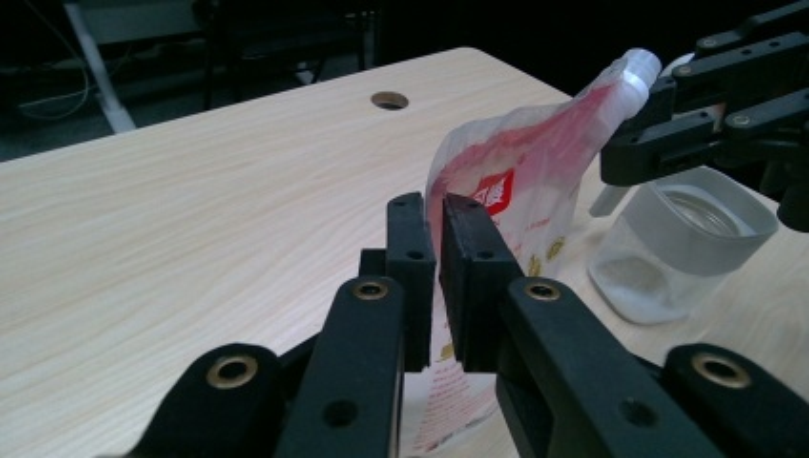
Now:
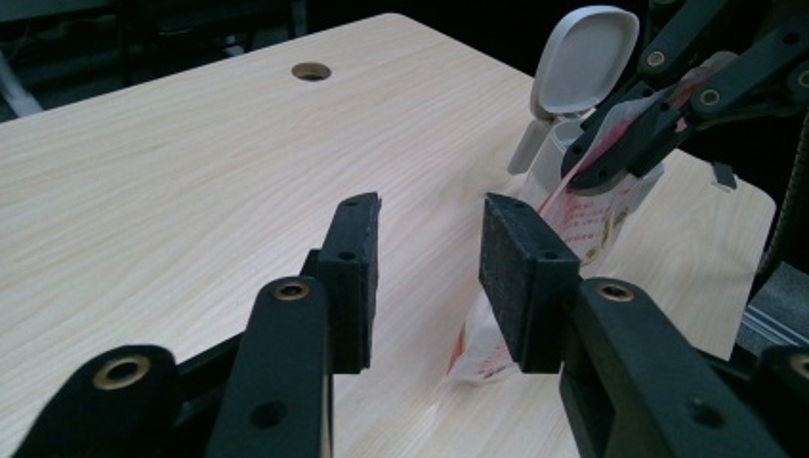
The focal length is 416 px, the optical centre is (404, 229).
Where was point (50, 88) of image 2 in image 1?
[141, 102]
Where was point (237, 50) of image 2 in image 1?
[307, 75]
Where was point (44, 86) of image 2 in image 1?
[136, 100]
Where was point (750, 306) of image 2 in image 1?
out of view
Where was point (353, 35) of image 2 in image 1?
[430, 67]
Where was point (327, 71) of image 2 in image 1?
[404, 101]
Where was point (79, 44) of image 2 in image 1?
[168, 64]
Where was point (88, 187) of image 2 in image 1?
[183, 198]
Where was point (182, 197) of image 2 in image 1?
[267, 214]
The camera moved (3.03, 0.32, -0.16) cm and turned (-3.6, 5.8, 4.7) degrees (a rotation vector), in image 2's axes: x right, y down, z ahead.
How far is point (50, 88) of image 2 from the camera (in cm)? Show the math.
Same point in image 1: (141, 102)
Lens distortion: small
With the camera's turn undone = (141, 102) rotated by (3.6, -5.8, -4.7) degrees = (59, 88)
Disparity in x = 59 - 50 = 9 px, too small to triangulate
Depth ≈ 142.6 cm
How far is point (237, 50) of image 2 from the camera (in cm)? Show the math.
Same point in image 1: (307, 75)
Lens distortion: small
With the camera's turn undone = (307, 75) rotated by (3.6, -5.8, -4.7) degrees = (244, 50)
Disparity in x = 244 - 237 = 7 px, too small to triangulate
Depth ≈ 165.1 cm
